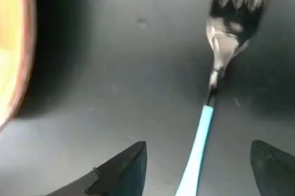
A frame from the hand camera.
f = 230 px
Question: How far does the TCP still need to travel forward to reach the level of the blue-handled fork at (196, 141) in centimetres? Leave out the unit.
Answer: 3

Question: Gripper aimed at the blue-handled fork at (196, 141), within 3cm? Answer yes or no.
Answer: Yes

